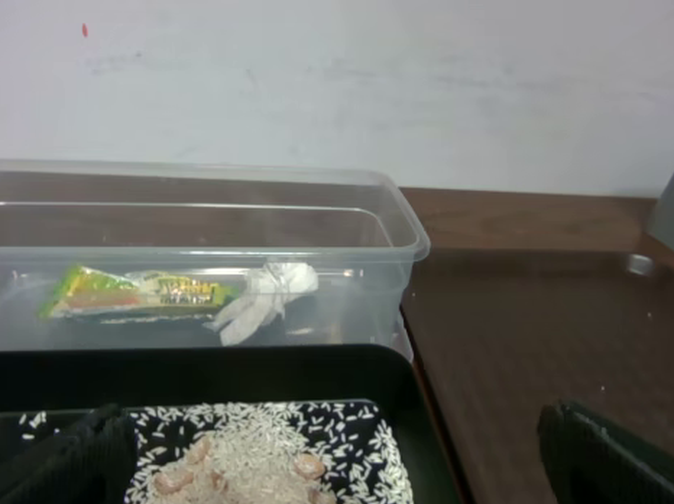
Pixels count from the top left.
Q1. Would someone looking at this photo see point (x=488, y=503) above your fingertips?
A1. no

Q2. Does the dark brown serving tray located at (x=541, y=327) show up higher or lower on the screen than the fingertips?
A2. higher

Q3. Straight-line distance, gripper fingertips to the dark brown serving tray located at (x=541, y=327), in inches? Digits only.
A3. 13.3

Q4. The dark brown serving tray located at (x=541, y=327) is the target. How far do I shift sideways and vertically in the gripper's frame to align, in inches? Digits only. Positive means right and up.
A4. 6.7, -5.8

